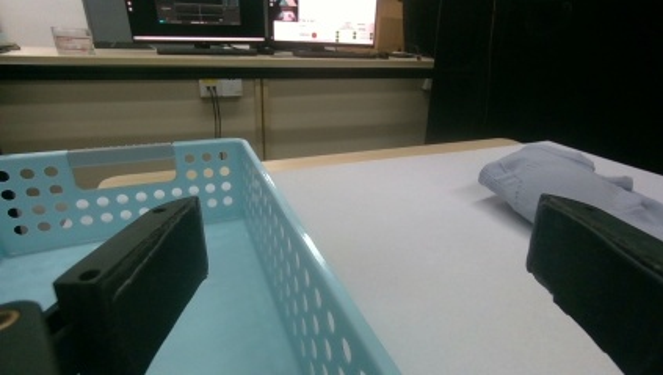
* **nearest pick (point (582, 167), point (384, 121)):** point (582, 167)
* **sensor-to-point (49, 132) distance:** 1.182 meters
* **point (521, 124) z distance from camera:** 1.396 meters
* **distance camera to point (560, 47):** 1.177 meters
